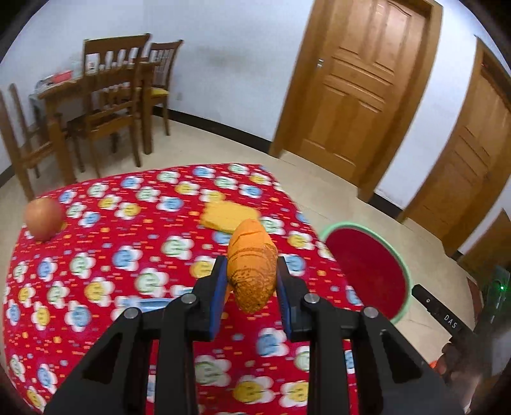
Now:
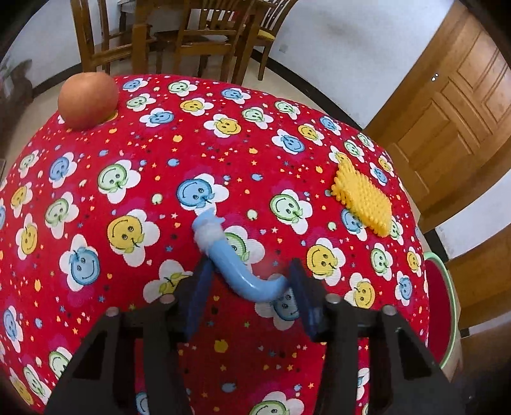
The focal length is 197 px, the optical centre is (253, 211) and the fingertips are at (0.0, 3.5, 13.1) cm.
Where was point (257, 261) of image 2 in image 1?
[163, 283]
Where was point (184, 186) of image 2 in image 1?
[115, 256]
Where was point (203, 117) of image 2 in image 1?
[115, 209]
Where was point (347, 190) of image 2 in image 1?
[211, 219]
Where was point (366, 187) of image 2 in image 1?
[230, 210]
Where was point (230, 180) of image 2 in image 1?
[139, 244]
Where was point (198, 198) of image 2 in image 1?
[124, 261]
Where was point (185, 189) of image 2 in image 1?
[116, 258]
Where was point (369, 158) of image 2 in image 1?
[240, 181]
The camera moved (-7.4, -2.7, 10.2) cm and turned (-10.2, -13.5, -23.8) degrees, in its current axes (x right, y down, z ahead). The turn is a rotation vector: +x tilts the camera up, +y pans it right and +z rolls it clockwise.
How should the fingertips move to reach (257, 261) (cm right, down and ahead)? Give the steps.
Match in image 1: (163, 283)
Lens distortion: too large to triangulate
Depth ≈ 12.9 cm
Right of the camera = (x - centre x) * depth / focal length = (257 - 253) * 12.9 / 197 = 0.3 cm
Down from the camera = (y - centre y) * depth / focal length = (261 - 211) * 12.9 / 197 = 3.3 cm
From the fingertips = (right, down, depth) - fingertips = (0.3, 3.3, 12.9) - (0.0, 3.5, 13.1) = (0.3, -0.2, -0.2) cm
Between the fingers? yes
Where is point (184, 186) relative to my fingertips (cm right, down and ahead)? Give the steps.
Match in image 1: (115, 256)
Lens distortion: large, but it mostly cancels out here
With the camera's turn undone = (115, 256) rotated by (10.2, 13.5, 23.8) degrees = (176, 175)
Disparity in y = 175 - 186 = -11 px
Pixels from centre = 175 - 211 = -36 px
Depth = (focal length * move down - pixels from centre * move ahead) / disparity = (197 * (-2.7) - (-36) * 10.2) / (-11) = (-531.9 - (-367.2)) / (-11) = -164.7 / (-11) = 15.0 cm
Right of the camera ≈ -5.5 cm
Down from the camera ≈ -2.0 cm
From the fingertips = (right, down, depth) - fingertips = (-5.5, -2.0, 15.0) - (0.0, 3.5, 13.1) = (-5.5, -5.5, 1.9) cm
Between the fingers? no
